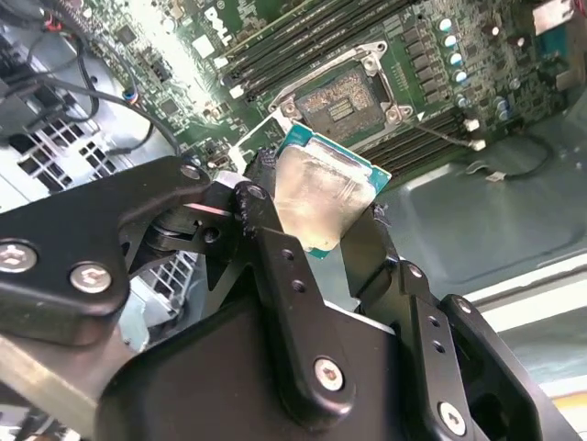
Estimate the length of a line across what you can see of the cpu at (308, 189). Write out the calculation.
True size ≈ 3.9 cm
Edges: (275, 170), (357, 217)
Apparent size = √((357 - 275)² + (217 - 170)²) = 95 px
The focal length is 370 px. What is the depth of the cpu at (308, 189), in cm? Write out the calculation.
Depth = focal length × true size / apparent size = 370 × 3.9 / 95 = 15.2 cm
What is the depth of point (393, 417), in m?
0.069
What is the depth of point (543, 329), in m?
0.239
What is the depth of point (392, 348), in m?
0.086
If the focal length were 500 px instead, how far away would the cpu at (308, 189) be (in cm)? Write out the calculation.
Depth = focal length × true size / apparent size = 500 × 3.9 / 95 = 20.5 cm
